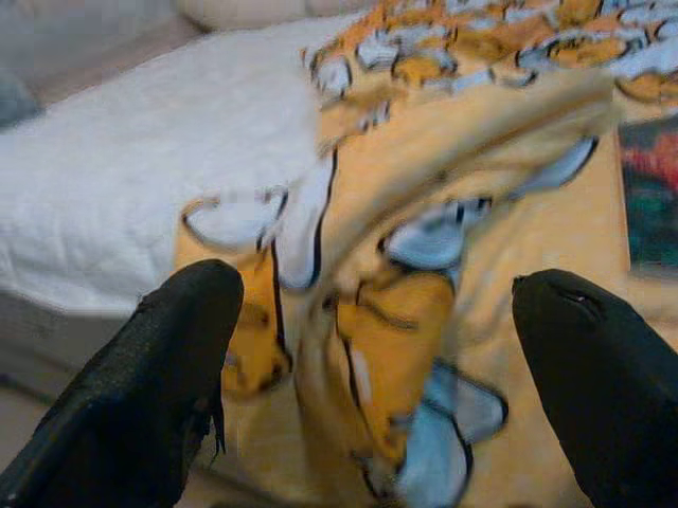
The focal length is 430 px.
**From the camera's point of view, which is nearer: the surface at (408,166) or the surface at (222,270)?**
surface at (222,270)

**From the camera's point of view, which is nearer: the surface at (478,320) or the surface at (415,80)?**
surface at (478,320)

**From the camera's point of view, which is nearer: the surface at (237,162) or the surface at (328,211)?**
surface at (328,211)

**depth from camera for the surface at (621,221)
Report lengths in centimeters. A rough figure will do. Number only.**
34

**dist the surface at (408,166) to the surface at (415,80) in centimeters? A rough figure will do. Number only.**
24

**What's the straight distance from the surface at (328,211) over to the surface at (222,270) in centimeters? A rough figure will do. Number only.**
28

